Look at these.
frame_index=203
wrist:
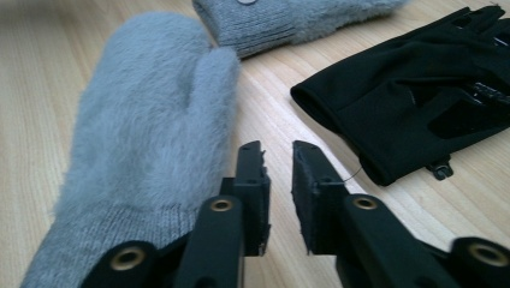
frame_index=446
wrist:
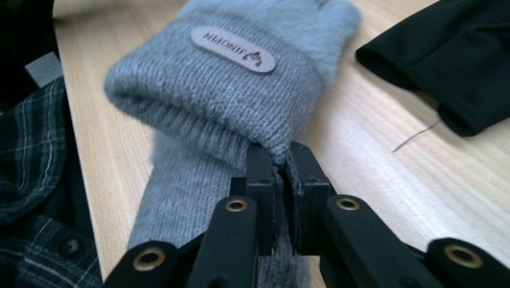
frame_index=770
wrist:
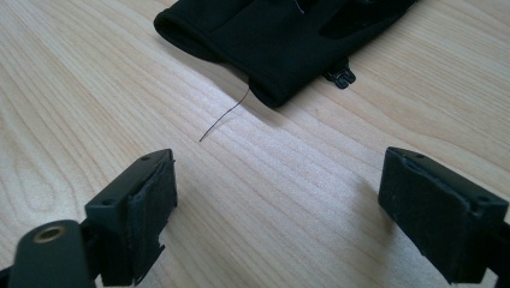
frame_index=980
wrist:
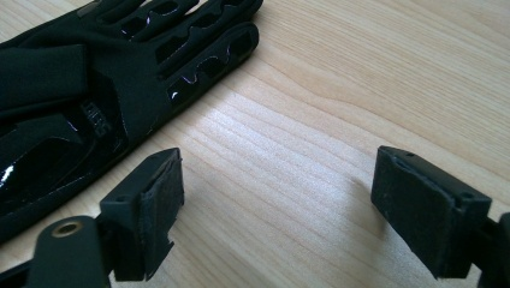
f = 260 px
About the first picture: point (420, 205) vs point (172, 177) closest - point (172, 177)
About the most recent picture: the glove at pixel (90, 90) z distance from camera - 121mm
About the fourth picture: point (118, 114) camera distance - 117mm
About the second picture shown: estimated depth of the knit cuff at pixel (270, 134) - 93mm
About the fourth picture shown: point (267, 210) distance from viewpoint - 102mm
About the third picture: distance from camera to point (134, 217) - 63mm
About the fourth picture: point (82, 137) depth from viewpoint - 112mm
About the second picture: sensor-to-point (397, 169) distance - 143mm
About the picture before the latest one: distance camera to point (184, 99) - 127mm
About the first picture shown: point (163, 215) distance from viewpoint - 95mm
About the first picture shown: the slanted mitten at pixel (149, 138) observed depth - 120mm
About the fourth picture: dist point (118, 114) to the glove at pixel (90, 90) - 19mm
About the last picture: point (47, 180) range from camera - 105mm
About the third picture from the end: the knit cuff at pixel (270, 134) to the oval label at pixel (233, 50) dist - 44mm
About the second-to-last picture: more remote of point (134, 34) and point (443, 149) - point (134, 34)
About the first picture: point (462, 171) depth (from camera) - 154mm
